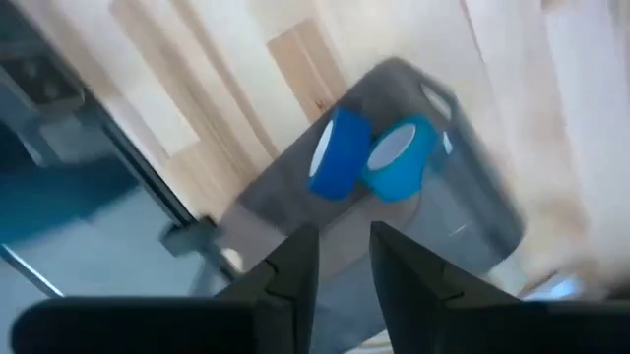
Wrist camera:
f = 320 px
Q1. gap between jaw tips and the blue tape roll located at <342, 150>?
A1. 10.8 cm

